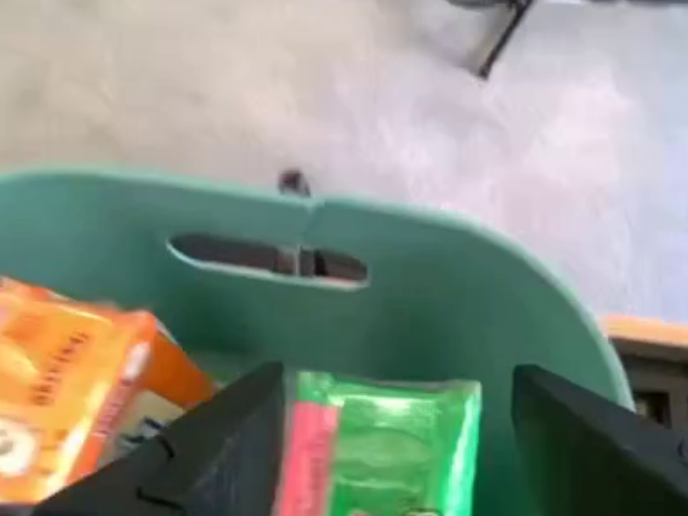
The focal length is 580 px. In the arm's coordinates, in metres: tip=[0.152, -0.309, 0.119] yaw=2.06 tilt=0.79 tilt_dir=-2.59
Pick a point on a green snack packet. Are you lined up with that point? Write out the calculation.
Green snack packet: pixel (380, 509)
Spot straight below the gripper: (404, 397)
Gap right in the picture ≈ -0.005 m
Gap up in the picture ≈ -0.021 m
Picture right, in the arm's axes = (cos(yaw), sin(yaw)) = (cos(2.06), sin(2.06)) = (-0.470, 0.883)
Picture up, in the arm's axes = (-sin(yaw), cos(yaw)) = (-0.883, -0.470)
Move = gap right × picture right + gap up × picture up = -0.005 × (-0.470, 0.883) + (-0.021) × (-0.883, -0.470) = (0.021, 0.005) m
New position = tip + move = (0.152, -0.309) + (0.021, 0.005) = (0.173, -0.304) m
Distance to move = √(0.021² + 0.005²) = 0.022 m
Lined up (within 0.02 m)? 0.022 ≥ 0.02, so no
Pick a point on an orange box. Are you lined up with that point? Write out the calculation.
Orange box: pixel (16, 410)
Spot straight below the gripper: (404, 397)
Gap right in the picture ≈ -0.079 m
Gap up in the picture ≈ -0.003 m
Picture right, in the arm's axes = (cos(yaw), sin(yaw)) = (cos(2.06), sin(2.06)) = (-0.470, 0.883)
Picture up, in the arm's axes = (-sin(yaw), cos(yaw)) = (-0.883, -0.470)
Move = gap right × picture right + gap up × picture up = -0.079 × (-0.470, 0.883) + (-0.003) × (-0.883, -0.470) = (0.040, -0.068) m
New position = tip + move = (0.152, -0.309) + (0.040, -0.068) = (0.192, -0.377) m
Distance to move = √(0.040² + (-0.068)²) = 0.079 m
Lined up (within 0.02 m)? 0.079 ≥ 0.02, so no
